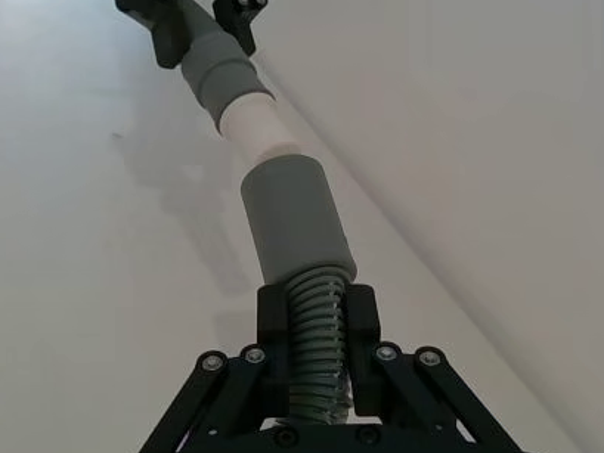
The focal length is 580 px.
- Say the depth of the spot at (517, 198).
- The range from the camera to the spot at (517, 198) is 43.9 cm.
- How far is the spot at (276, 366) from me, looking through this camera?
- The range from the camera to the spot at (276, 366) is 15.3 cm.
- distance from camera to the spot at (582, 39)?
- Relative to the camera, the spot at (582, 39) sits at a depth of 38.9 cm.
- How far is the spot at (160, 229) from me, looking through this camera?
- The distance from the camera to the spot at (160, 229) comes out to 38.3 cm.
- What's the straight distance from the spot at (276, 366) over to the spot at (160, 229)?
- distance from the spot at (276, 366) to the spot at (160, 229) is roughly 24.8 cm
